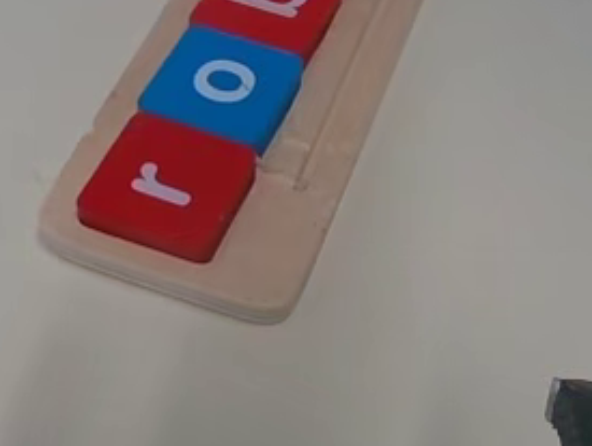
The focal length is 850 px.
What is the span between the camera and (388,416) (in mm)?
174

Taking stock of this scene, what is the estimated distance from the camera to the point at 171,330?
0.596 ft

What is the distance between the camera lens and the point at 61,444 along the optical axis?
162 millimetres

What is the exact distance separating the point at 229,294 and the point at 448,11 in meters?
0.11

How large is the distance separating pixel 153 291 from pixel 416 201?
0.07 m

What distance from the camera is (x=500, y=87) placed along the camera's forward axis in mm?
232

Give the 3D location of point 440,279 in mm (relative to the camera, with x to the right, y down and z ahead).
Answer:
(32, 13, 196)

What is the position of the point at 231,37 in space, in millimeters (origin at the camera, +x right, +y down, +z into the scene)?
(-17, -45, 214)

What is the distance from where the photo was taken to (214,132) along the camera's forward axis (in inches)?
7.71

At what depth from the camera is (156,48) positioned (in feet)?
0.73

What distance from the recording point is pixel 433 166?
215 mm

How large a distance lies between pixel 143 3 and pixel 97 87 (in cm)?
3.5

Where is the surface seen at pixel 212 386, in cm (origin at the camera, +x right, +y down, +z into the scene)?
(-1.8, 3.5, 17.5)

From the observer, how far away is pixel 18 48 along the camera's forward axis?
226mm

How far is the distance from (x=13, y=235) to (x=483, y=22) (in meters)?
0.14

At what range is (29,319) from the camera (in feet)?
0.58

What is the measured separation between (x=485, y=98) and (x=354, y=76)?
0.04 m

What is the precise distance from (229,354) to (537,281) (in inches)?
2.82
